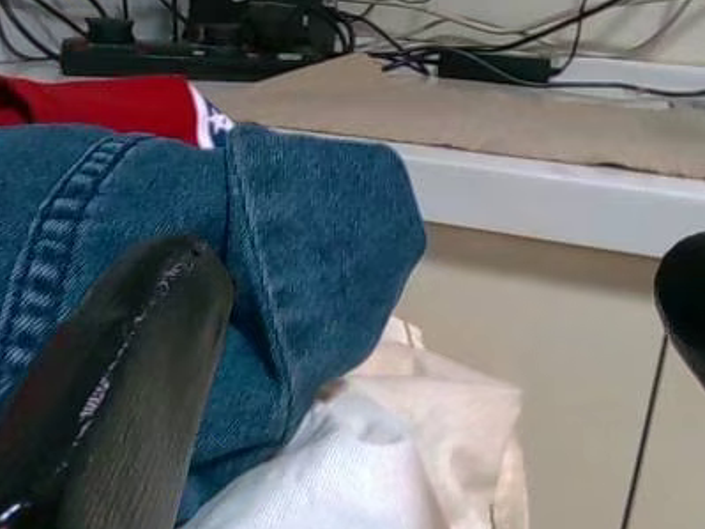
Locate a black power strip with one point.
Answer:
[158,57]

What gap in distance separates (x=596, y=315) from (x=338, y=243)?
0.25 meters

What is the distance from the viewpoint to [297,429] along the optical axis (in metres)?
0.17

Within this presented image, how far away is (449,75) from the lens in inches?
30.89

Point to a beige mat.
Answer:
[536, 119]

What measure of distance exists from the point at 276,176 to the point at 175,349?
83 millimetres

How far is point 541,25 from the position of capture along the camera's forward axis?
821 mm

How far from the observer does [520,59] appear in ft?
2.52

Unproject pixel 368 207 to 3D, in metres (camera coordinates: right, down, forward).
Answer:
(0.004, -0.014, 0.173)

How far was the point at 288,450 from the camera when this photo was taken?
0.545ft

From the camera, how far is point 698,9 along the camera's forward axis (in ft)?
2.52

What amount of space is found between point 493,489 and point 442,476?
0.03 m

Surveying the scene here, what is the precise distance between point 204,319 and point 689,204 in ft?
1.00

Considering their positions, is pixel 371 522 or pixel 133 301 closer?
pixel 133 301

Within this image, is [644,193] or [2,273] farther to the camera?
[644,193]

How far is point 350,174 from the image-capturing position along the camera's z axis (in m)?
0.17

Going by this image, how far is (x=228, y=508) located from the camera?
0.509 feet

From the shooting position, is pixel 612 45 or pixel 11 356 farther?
pixel 612 45

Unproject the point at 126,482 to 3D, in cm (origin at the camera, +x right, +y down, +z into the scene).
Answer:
(-2.1, 2.0, 7.0)
